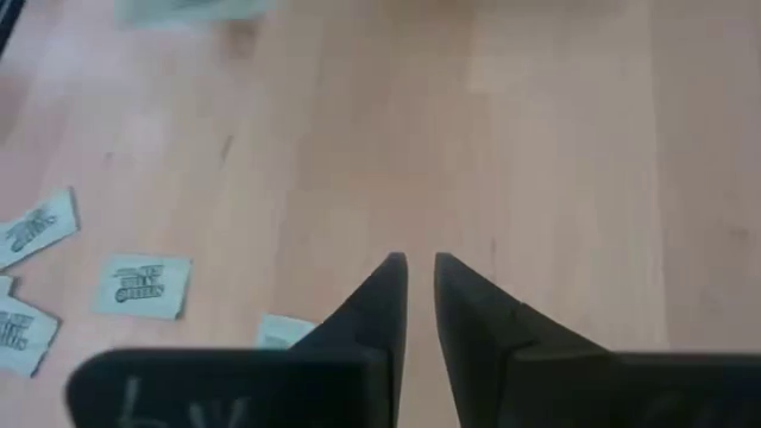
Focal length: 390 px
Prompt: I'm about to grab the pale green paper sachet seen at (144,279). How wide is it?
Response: 1.4 inches

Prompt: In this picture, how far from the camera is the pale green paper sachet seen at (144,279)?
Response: 8.9 inches

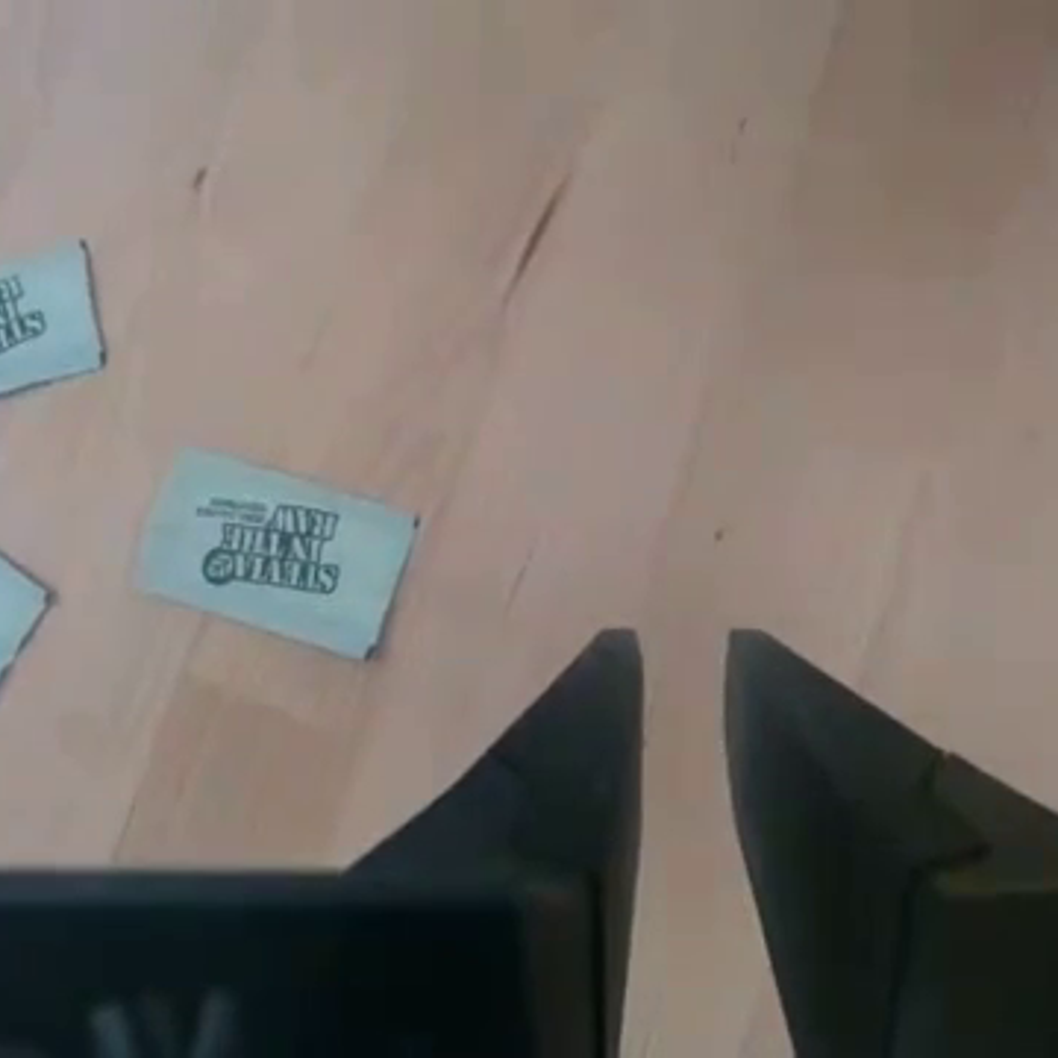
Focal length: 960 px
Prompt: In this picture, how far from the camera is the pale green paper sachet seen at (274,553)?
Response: 8.7 inches

